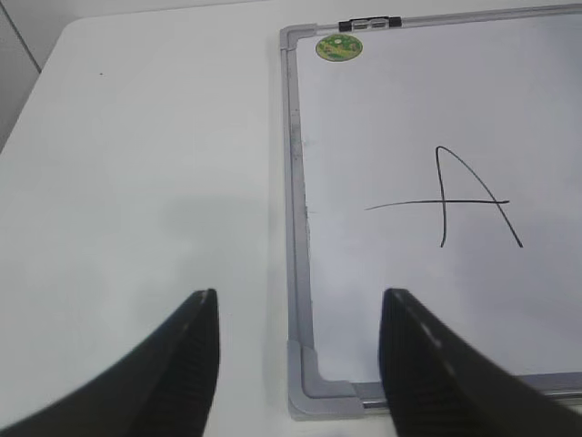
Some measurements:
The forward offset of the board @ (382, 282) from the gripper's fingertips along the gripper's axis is 189mm.
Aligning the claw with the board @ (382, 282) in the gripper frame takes 64mm to the right and 102mm down.
